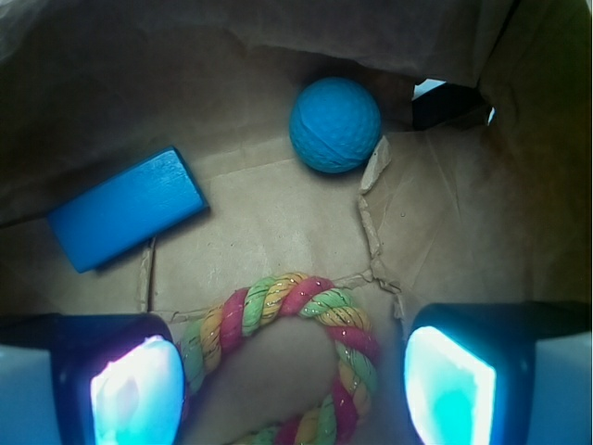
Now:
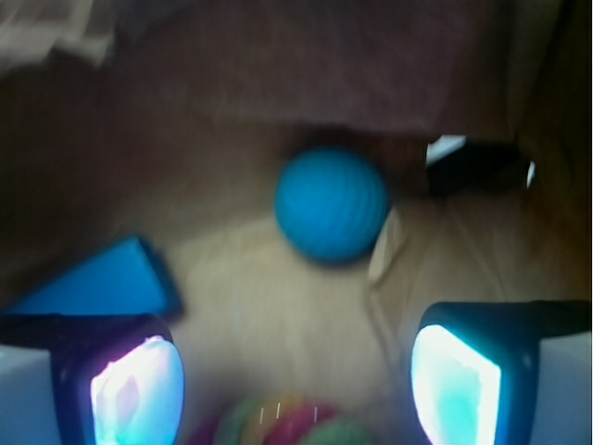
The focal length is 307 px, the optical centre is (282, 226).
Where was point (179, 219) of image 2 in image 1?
[203, 134]
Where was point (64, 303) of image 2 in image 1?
[112, 199]
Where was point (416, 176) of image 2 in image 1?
[403, 111]
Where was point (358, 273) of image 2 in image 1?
[352, 184]
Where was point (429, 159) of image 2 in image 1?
[415, 97]
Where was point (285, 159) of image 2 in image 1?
[298, 87]
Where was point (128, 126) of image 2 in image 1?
[173, 47]
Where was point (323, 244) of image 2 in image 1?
[329, 157]
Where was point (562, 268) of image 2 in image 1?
[506, 190]
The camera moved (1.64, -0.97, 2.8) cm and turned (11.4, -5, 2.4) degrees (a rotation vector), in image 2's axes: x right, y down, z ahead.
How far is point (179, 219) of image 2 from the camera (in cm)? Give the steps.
Same point in image 1: (203, 134)
Lens distortion: small
Corrected for the turn = (203, 134) rotated by (-11.4, 5, -2.4) degrees = (231, 201)
Parallax in x = 231 - 179 = 52 px
Pixels from centre = 231 - 282 = -51 px
Depth = (focal length · move right - pixels from centre · move ahead) / parallax = (307 · 1.64 - (-51) · 2.8) / 52 = (503.48 - (-142.8)) / 52 = 646.28 / 52 = 12.4 cm
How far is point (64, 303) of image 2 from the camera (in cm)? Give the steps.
Same point in image 1: (112, 199)
Lens distortion: too large to triangulate
Estimated depth ≈ 10.0 cm
